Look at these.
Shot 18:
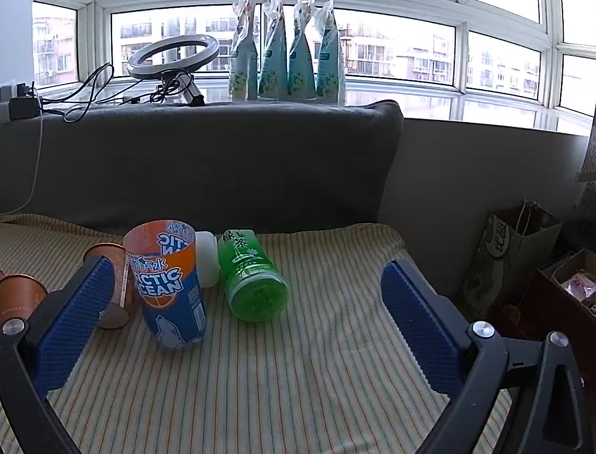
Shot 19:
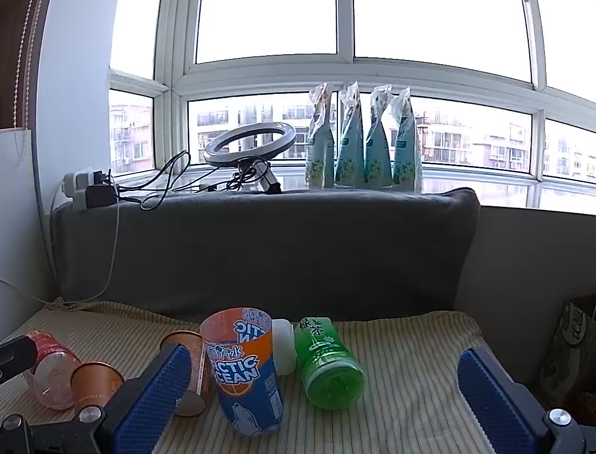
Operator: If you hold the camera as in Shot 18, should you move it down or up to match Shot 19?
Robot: up
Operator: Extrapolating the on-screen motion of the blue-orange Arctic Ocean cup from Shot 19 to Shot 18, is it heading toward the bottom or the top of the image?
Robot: the top
